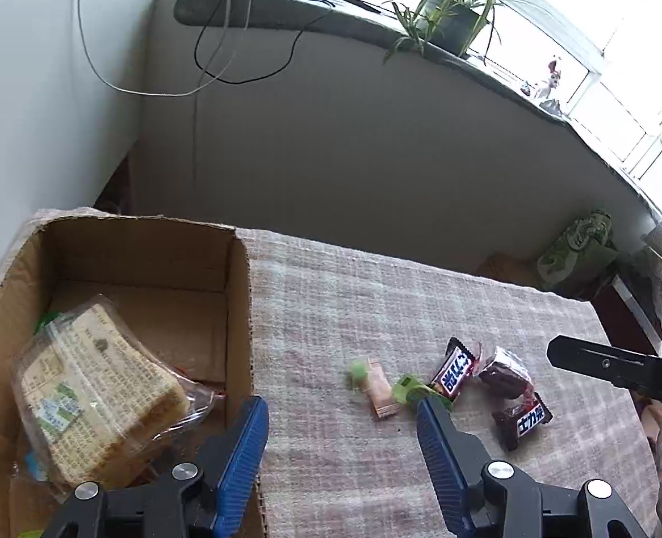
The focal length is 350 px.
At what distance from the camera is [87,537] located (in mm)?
42

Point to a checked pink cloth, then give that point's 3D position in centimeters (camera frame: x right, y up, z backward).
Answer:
(350, 504), at (1.2, -15.4, -19.2)

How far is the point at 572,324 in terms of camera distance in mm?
432

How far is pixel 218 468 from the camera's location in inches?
2.91

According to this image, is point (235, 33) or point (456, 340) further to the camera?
point (235, 33)

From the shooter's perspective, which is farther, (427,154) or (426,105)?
(427,154)

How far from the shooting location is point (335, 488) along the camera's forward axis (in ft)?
0.65

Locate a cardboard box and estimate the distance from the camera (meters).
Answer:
(239, 299), 0.225 meters

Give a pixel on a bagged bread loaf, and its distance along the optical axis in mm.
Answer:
[94,390], 136 mm

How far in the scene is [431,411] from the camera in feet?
0.30

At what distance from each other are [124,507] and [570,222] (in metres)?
1.11

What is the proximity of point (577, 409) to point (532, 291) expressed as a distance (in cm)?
18.1

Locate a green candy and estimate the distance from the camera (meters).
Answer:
(409, 387), 0.258 meters

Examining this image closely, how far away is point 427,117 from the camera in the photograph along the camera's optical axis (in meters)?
0.63

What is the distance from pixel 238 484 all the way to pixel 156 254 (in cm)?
20.5

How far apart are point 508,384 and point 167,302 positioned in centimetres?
30.2

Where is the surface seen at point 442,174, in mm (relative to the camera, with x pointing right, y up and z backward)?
(245, 216, -734)

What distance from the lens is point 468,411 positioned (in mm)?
274

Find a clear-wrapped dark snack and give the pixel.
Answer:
[506, 376]

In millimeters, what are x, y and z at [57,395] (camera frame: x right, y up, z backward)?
(-145, -60, -133)

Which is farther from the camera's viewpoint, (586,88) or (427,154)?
(586,88)

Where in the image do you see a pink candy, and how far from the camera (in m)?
(381,393), 0.255 m

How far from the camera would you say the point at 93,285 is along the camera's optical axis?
23.3cm
